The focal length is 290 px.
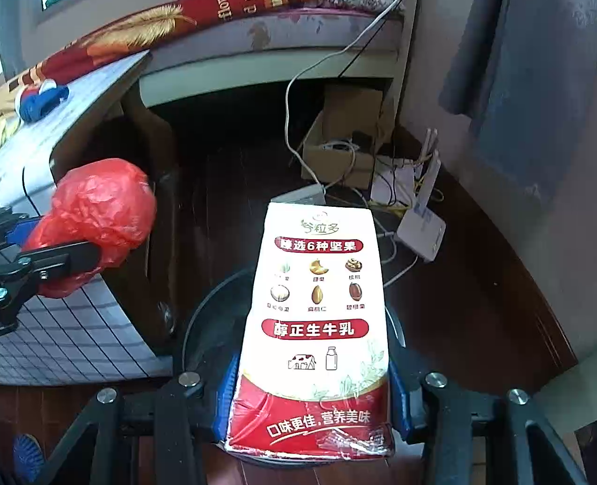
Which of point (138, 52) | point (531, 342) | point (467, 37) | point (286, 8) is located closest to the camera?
point (467, 37)

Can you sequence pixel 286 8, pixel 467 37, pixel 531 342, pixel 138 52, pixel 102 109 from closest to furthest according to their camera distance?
pixel 102 109
pixel 467 37
pixel 531 342
pixel 138 52
pixel 286 8

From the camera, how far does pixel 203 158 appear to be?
3.059ft

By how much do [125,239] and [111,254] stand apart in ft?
0.04

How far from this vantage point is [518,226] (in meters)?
0.53

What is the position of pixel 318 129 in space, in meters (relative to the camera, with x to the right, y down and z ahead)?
(0.064, -0.368, 0.895)

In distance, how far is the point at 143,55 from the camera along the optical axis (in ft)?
1.50

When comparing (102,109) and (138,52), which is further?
(138,52)

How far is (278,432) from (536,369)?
68.2 centimetres

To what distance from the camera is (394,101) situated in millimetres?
855

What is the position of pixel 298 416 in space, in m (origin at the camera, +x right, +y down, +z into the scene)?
(-0.001, 0.051, 0.075)

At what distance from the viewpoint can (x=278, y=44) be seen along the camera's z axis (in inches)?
25.01

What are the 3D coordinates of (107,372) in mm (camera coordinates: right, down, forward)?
(-312, 207, 360)

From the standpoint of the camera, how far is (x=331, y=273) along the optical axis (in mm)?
109

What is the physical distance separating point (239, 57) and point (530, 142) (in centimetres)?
69.0

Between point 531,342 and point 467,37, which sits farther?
point 531,342

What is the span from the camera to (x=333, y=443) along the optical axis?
69 millimetres

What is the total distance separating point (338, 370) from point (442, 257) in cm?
65.2

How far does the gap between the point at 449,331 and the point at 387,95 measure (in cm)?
74.6

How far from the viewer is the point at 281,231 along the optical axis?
122 mm

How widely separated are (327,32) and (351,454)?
2.802 feet

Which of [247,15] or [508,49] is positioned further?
[247,15]

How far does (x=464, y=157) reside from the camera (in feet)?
2.19
